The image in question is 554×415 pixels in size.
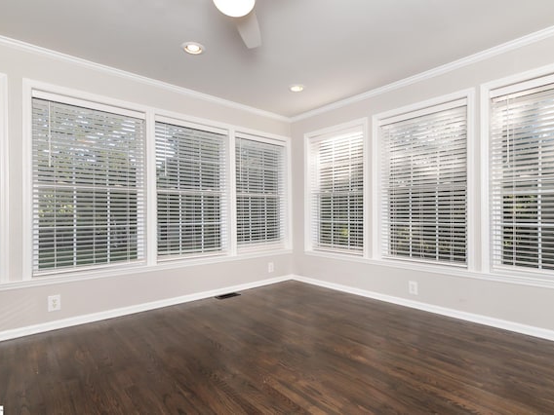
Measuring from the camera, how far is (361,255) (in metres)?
4.35

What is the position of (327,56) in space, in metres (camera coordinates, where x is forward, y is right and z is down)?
(3.23, 0.53, -1.57)

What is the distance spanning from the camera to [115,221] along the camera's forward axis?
11.8 feet

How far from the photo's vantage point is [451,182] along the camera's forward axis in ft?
11.3

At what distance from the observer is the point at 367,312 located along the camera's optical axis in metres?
3.54

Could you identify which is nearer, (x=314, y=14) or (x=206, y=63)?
(x=314, y=14)

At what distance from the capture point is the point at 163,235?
395 centimetres

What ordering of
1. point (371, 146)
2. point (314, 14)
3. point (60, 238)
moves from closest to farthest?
point (314, 14) < point (60, 238) < point (371, 146)

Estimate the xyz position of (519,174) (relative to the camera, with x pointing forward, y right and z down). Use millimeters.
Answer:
(2939, 2357, -317)

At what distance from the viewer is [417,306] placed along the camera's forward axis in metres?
3.62

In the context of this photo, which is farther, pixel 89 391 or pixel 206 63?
pixel 206 63

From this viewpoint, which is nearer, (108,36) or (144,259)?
(108,36)

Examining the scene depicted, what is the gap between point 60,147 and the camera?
3284mm

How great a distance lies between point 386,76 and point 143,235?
3.48m

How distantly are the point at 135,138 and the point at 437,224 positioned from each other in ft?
12.2

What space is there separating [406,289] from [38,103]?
176 inches

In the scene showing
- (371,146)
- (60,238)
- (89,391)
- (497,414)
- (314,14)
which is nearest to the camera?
(497,414)

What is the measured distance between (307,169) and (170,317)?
299 cm

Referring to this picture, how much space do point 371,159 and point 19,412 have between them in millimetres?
4071

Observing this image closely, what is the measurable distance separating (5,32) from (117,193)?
169 cm

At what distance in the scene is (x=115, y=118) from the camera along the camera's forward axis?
11.9 feet

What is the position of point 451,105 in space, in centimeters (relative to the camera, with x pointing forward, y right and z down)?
(342, 195, -114)

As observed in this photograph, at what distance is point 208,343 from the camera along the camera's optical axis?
279cm
